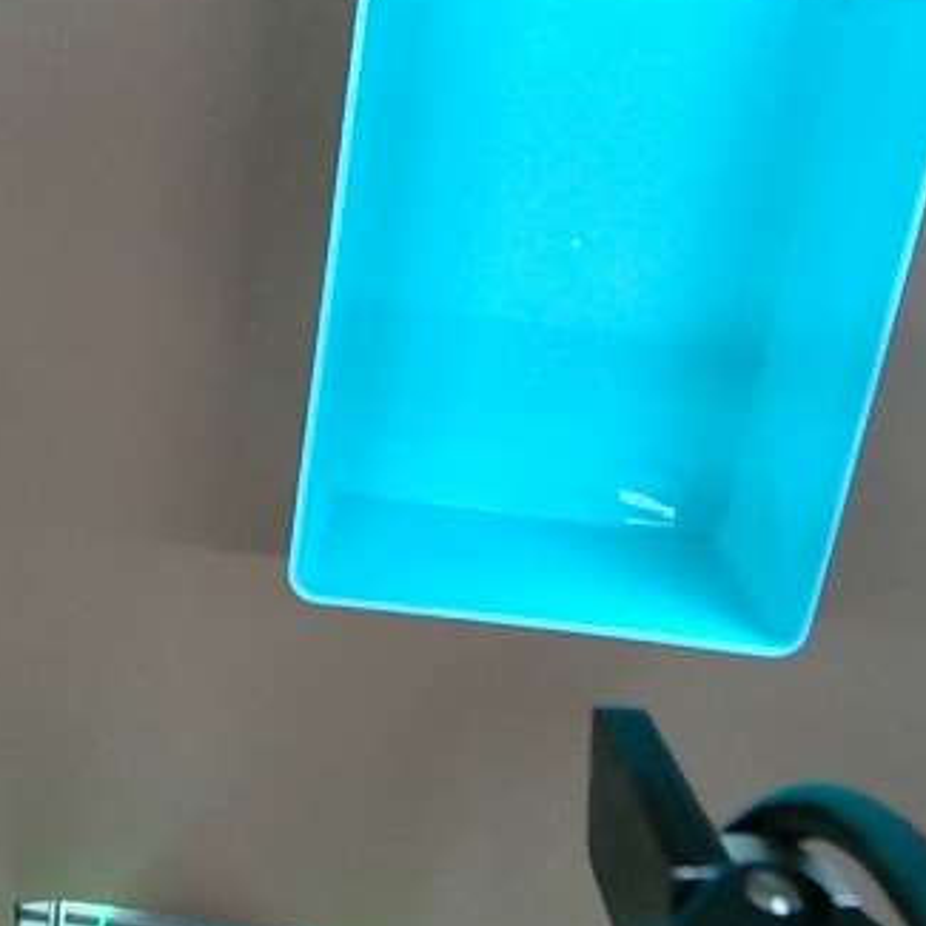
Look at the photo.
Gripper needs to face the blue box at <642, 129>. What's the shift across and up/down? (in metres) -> To center the blue box at <642, 129> on the tool axis, the gripper moves 0.159 m right and 0.112 m up.
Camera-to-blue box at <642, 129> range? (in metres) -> Measured from the camera, the blue box at <642, 129> is 0.544 m away.
